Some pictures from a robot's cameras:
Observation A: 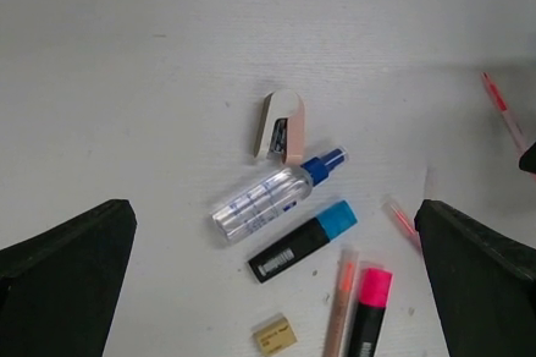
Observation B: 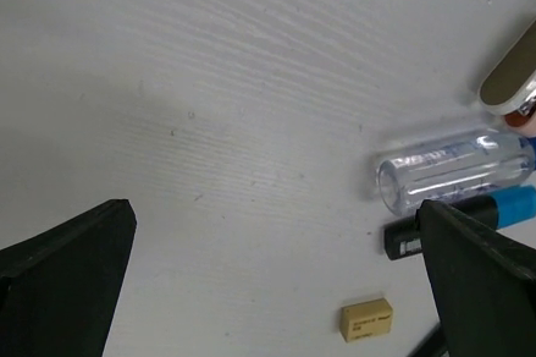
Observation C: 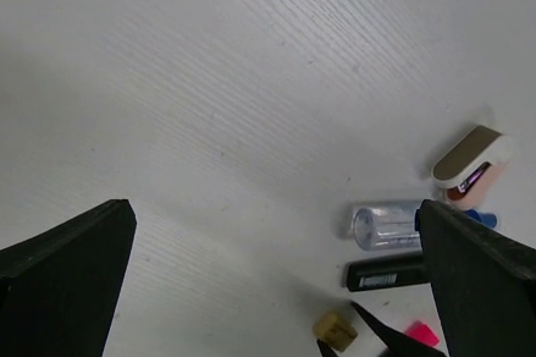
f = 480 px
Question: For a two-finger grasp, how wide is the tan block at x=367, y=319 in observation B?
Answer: about 2.4 cm

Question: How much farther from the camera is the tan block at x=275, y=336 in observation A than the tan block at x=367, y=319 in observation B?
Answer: 11.0 cm

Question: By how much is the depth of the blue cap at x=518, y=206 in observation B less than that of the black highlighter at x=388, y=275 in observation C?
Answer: 7.4 cm

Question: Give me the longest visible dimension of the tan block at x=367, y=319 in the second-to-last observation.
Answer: about 3.8 cm

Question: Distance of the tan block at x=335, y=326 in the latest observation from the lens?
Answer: about 37.9 cm

